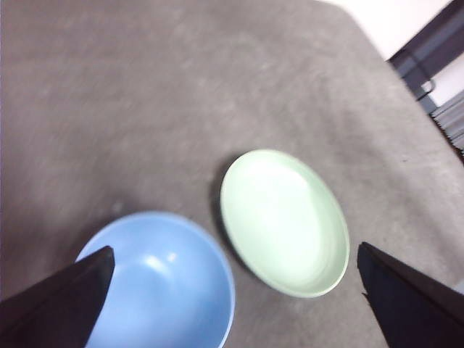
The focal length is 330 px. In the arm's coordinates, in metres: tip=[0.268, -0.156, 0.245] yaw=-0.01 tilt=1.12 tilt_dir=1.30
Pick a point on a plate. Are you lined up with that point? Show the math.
Plate: at (283, 222)
Where the gripper would land if it went straight down: below the image
Gap right in the image ≈ 0.176 m
Gap up in the image ≈ 0.176 m
Image right, in the arm's axes = (cos(yaw), sin(yaw)) = (cos(-0.01), sin(-0.01)) = (1.000, -0.010)
Image up, in the arm's axes = (-sin(yaw), cos(yaw)) = (0.010, 1.000)
Move = gap right · image right + gap up · image up = 0.176 · (1.000, -0.010) + 0.176 · (0.010, 1.000) = (0.178, 0.174) m
Goal = tip + move = (0.268, -0.156) + (0.178, 0.174) = (0.446, 0.018) m
Distance to move = √(0.178² + 0.174²) = 0.249 m
Lined up (within 0.02 m)? 0.249 ≥ 0.02, so no
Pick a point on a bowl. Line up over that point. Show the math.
Bowl: at (162, 283)
Where the gripper would land if it went straight down: below the image
Gap right in the image ≈ 0.027 m
Gap up in the image ≈ 0.069 m
Image right, in the arm's axes = (cos(yaw), sin(yaw)) = (cos(-0.01), sin(-0.01)) = (1.000, -0.010)
Image up, in the arm's axes = (-sin(yaw), cos(yaw)) = (0.010, 1.000)
Move = gap right · image right + gap up · image up = 0.027 · (1.000, -0.010) + 0.069 · (0.010, 1.000) = (0.028, 0.069) m
Goal = tip + move = (0.268, -0.156) + (0.028, 0.069) = (0.296, -0.087) m
Distance to move = √(0.028² + 0.069²) = 0.074 m
Lined up to begin with (within 0.02 m)? 0.074 ≥ 0.02, so no
